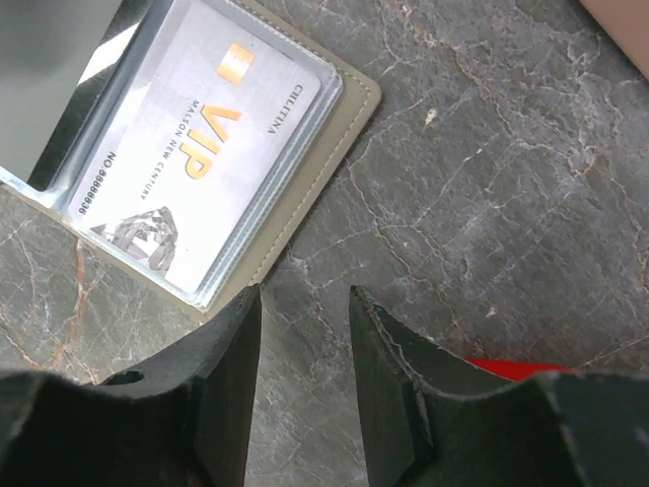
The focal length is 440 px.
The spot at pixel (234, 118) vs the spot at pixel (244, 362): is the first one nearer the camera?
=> nope
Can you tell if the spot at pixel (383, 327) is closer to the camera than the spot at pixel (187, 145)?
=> yep
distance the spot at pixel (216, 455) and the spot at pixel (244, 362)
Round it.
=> 3 cm
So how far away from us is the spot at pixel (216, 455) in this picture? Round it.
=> 8 cm
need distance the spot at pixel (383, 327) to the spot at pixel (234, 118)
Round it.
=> 8 cm
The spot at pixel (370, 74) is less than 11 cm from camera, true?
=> nope
